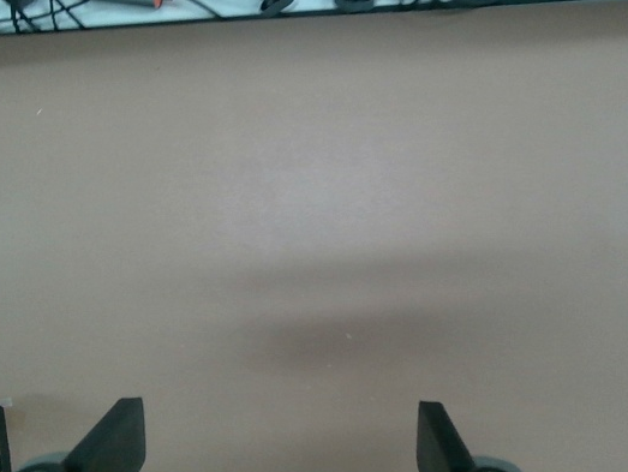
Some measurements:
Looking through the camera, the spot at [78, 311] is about 553 mm away.
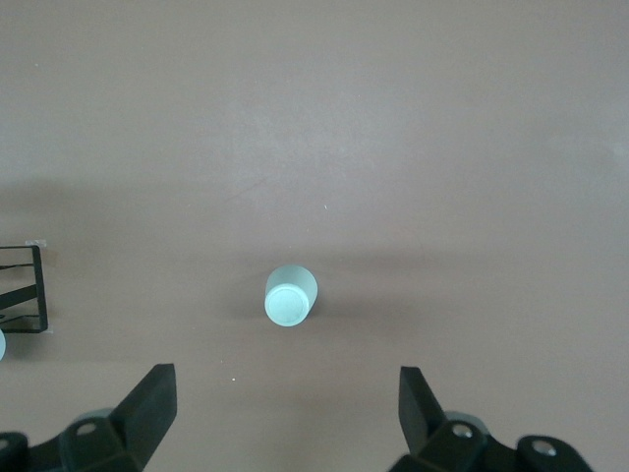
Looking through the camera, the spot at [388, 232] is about 549 mm away.
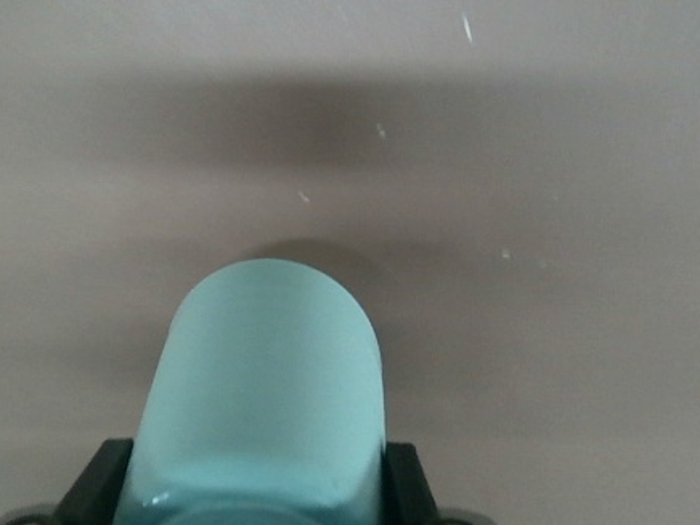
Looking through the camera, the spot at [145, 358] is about 240 mm away.
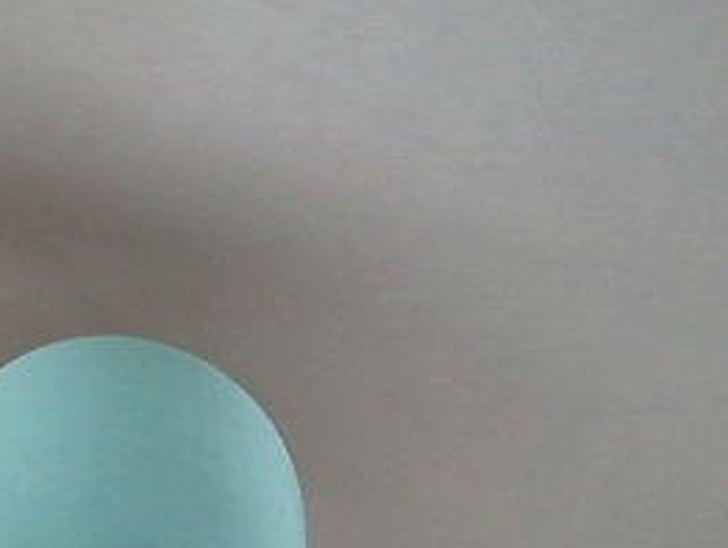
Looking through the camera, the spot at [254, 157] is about 368 mm away.
